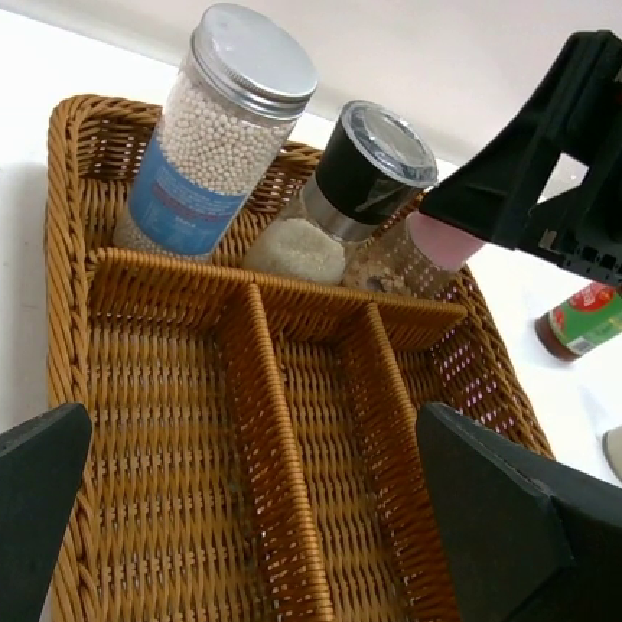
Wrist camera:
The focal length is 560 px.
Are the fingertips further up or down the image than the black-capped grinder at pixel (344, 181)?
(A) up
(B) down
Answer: B
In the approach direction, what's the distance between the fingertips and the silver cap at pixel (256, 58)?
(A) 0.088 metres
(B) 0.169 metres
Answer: B
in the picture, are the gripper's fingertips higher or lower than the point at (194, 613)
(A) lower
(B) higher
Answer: B
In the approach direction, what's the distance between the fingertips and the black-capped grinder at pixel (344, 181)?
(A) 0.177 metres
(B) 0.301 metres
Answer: A
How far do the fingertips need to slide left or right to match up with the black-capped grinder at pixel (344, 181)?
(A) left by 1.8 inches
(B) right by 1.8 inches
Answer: B
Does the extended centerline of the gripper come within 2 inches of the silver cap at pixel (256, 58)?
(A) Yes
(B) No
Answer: A
